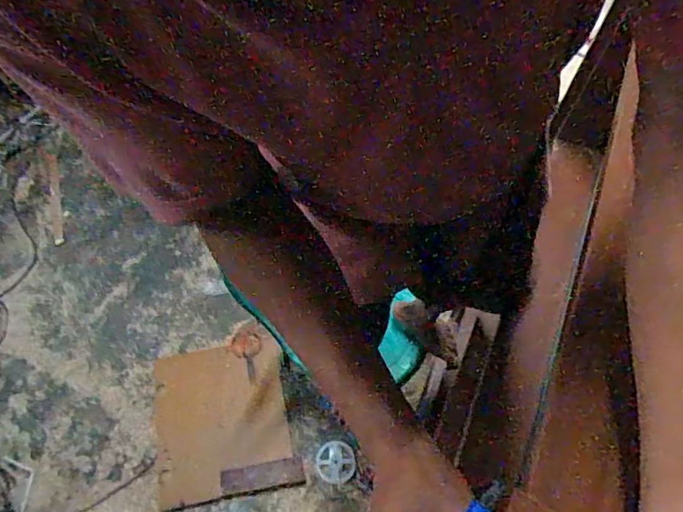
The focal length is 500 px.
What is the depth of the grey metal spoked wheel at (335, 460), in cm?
155.4
